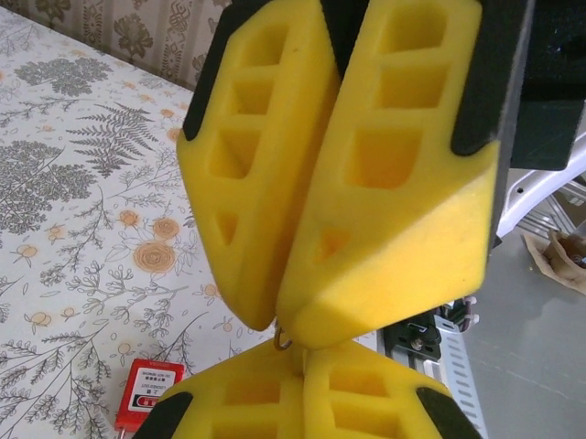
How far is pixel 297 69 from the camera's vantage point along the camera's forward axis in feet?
0.215

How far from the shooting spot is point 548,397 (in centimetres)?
44.5

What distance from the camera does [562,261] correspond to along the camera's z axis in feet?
2.116

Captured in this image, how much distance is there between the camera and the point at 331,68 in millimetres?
74

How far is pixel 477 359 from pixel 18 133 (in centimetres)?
60.4

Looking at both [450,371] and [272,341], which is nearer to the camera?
[272,341]

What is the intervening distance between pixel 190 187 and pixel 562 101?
3.45 inches

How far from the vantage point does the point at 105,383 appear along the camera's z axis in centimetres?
26.7

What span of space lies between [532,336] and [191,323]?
0.487m

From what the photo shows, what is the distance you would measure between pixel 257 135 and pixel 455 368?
0.444 m

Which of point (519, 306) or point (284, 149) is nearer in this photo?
point (284, 149)

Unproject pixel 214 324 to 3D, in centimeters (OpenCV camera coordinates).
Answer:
(-7.7, 9.8, 33.5)

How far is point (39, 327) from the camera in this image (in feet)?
0.900

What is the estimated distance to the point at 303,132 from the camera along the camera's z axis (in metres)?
0.068

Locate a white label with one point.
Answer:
[152,400]

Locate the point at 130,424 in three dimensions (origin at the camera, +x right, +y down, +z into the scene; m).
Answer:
(-0.113, 0.140, 0.240)

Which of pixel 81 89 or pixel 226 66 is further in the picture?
pixel 81 89

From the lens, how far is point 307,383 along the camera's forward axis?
0.066 metres
